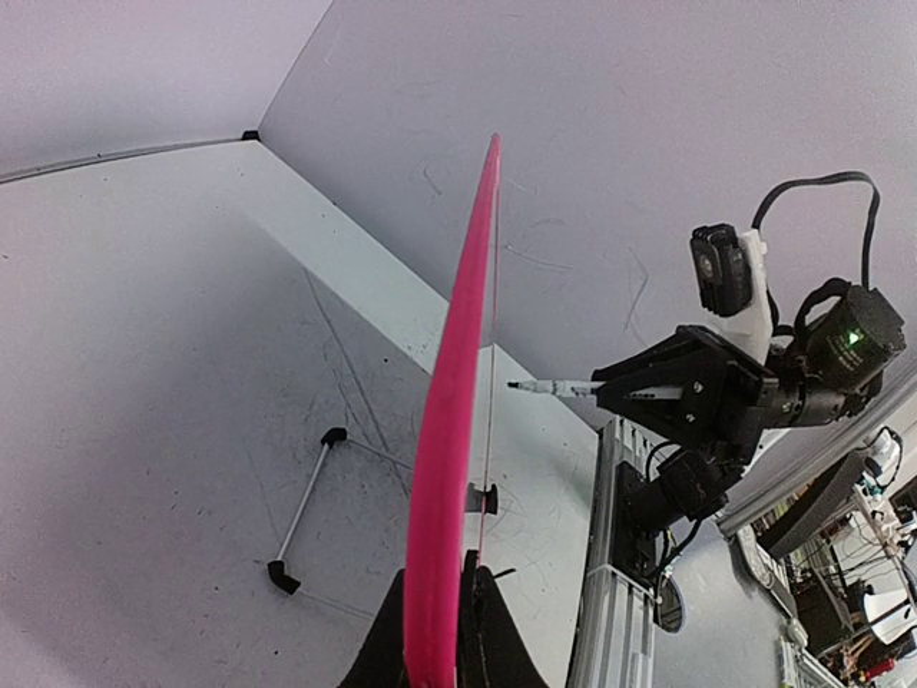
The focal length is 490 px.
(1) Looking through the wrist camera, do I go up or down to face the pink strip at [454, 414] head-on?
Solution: In the wrist camera frame, the gripper points at the pink strip at [454, 414] by going up.
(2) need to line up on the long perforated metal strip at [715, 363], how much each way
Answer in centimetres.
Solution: I don't see a long perforated metal strip.
